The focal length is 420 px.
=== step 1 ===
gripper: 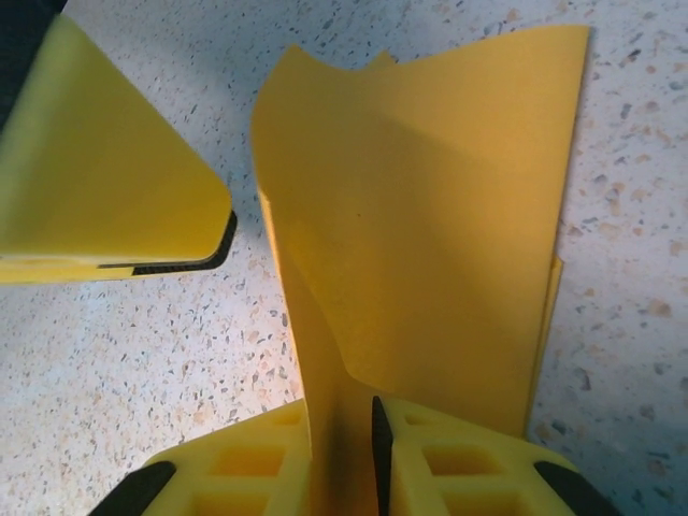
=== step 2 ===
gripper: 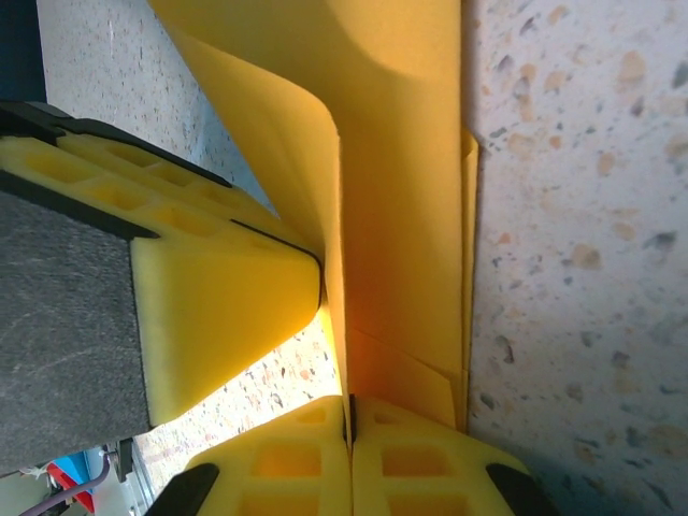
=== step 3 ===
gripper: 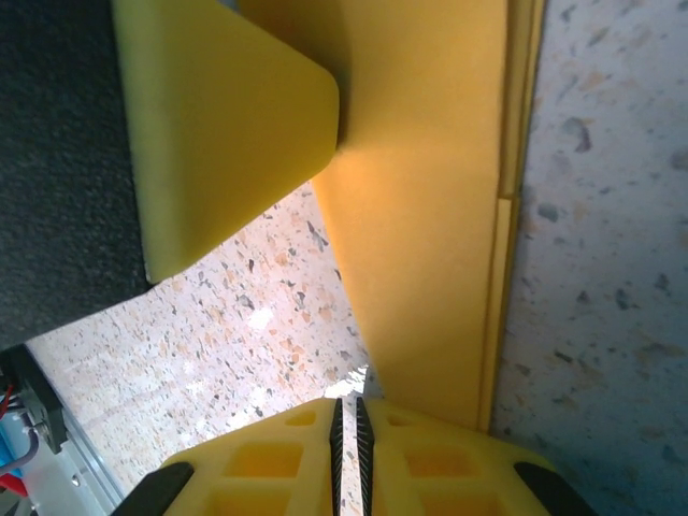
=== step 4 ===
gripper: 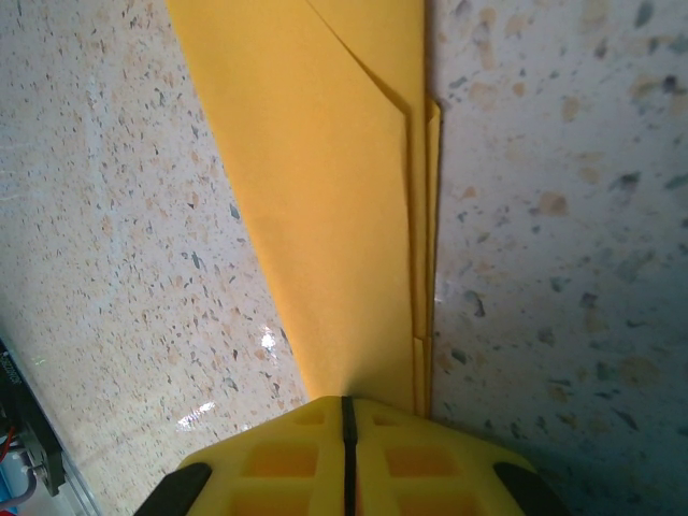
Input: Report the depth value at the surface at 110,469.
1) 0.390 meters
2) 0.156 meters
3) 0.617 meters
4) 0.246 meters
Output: 4
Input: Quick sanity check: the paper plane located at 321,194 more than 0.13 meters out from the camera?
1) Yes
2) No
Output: 2
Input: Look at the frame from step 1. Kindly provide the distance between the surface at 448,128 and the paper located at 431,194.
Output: 0.019 meters
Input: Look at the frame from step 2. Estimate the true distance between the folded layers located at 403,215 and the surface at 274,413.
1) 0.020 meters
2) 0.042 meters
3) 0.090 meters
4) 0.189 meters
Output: 3
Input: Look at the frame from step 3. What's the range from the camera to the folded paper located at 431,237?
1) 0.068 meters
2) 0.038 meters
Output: 1
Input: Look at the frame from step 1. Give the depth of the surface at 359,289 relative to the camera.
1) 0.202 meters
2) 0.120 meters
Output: 2
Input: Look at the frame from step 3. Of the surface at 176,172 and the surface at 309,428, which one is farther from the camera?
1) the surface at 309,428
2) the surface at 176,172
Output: 1
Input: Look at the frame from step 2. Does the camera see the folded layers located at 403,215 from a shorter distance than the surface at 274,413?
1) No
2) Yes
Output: 2
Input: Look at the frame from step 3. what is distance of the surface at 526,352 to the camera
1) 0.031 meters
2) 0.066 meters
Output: 2
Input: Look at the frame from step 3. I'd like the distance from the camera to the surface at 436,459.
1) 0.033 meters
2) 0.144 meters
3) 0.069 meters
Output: 3
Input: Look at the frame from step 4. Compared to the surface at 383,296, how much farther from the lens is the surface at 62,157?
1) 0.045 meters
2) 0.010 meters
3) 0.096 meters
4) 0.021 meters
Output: 3
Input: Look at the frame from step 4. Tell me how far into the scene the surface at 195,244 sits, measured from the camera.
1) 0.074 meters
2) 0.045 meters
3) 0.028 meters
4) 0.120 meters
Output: 4
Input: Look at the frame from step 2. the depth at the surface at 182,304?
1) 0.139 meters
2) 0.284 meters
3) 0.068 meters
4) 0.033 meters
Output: 3
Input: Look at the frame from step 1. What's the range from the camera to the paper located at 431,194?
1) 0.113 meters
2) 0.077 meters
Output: 1
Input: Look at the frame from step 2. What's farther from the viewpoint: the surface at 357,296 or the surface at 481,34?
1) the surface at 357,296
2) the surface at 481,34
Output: 1
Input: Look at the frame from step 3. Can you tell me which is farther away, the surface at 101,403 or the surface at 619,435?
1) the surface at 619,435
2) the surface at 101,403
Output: 2
